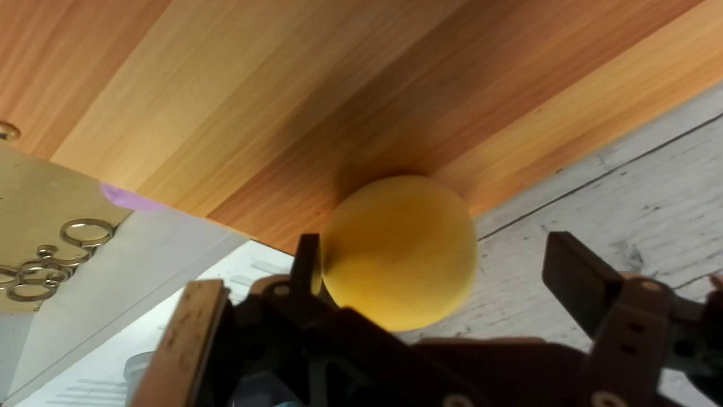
Query: distance from camera to the orange plushy at 399,254? (in cm) Format: JSON
Result: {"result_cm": 14.9}
Query: From this vantage point, how far off is the spot at 425,209? (in cm) Format: JSON
Result: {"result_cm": 15.6}
Query: Please estimate how far the spot at 396,198 lies from the orange plushy at 399,254. (in cm) Format: JSON
Result: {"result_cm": 2.3}
Query: Can you measure the spot at 671,154 to the spot at 425,209? (in cm) Format: JSON
Result: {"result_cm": 11.0}
Query: Kindly provide the distance between the spot at 474,101 and the spot at 306,124. (in cm) Format: JSON
Result: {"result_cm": 6.3}
Query: I'd like to know which is nearer the camera: the spot at 396,198 or the spot at 122,278. Format: JSON
Result: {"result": "spot at 396,198"}
Query: Tell me the distance from the camera to the spot at 306,124. (in cm) Format: JSON
Result: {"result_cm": 15.2}
